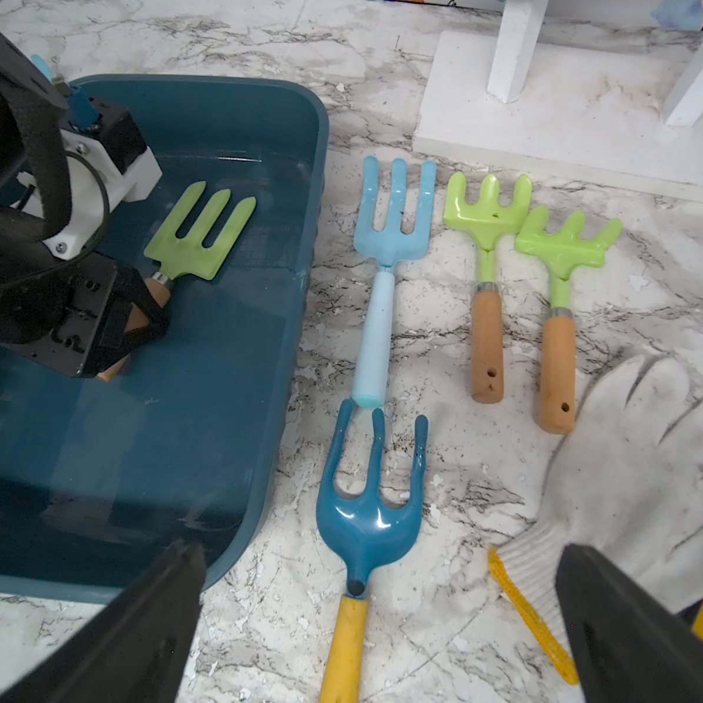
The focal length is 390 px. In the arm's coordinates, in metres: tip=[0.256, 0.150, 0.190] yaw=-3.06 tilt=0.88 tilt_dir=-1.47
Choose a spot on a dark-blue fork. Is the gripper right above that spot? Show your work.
Dark-blue fork: at (367, 518)
Going straight down, the gripper lands at: (377, 551)
Offset right in the image: about -0.007 m
Offset up in the image: about 0.019 m
Image right, in the arm's axes = (cos(yaw), sin(yaw)) = (cos(-3.06), sin(-3.06)) = (-0.997, -0.082)
Image up, in the arm's axes = (-sin(yaw), cos(yaw)) = (0.082, -0.997)
Move = offset right * image right + offset up * image up = -0.007 * (-0.997, -0.082) + 0.019 * (0.082, -0.997) = (0.009, -0.018) m
New position = tip + move = (0.256, 0.150) + (0.009, -0.018) = (0.265, 0.132) m
Distance to move = sqrt(0.009^2 + (-0.018)^2) = 0.02012 m
Lined up (within 0.02 m)? 0.02012 >= 0.02, so no
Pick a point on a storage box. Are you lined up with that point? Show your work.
Storage box: at (78, 463)
Going straight down, the gripper lands at: (377, 551)
Offset right in the image: about -0.215 m
Offset up in the image: about 0.050 m
Image right, in the arm's axes = (cos(yaw), sin(yaw)) = (cos(-3.06), sin(-3.06)) = (-0.997, -0.082)
Image up, in the arm's axes = (-sin(yaw), cos(yaw)) = (0.082, -0.997)
Move = offset right * image right + offset up * image up = -0.215 * (-0.997, -0.082) + 0.050 * (0.082, -0.997) = (0.218, -0.032) m
New position = tip + move = (0.256, 0.150) + (0.218, -0.032) = (0.474, 0.118) m
Distance to move = sqrt(0.218^2 + (-0.032)^2) = 0.220 m
Lined up (within 0.02 m)? 0.220 >= 0.02, so no
